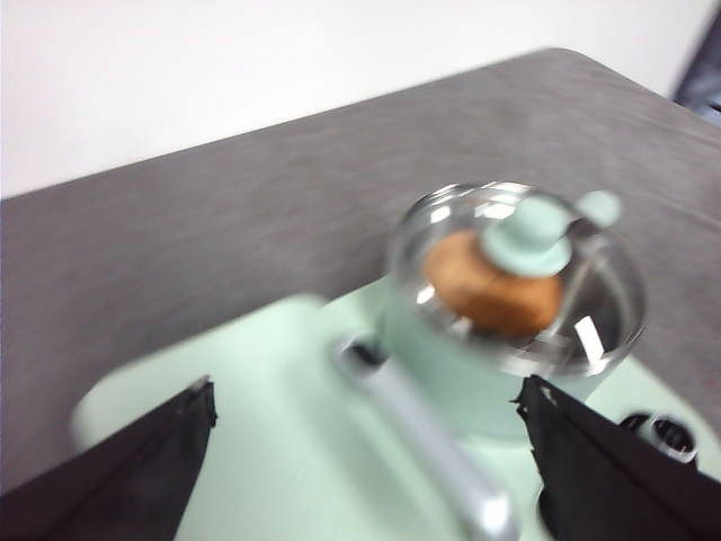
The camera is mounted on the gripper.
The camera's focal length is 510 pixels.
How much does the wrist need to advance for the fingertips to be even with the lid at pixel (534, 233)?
Around 18.2 cm
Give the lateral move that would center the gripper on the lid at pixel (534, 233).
Right by 9.5 cm
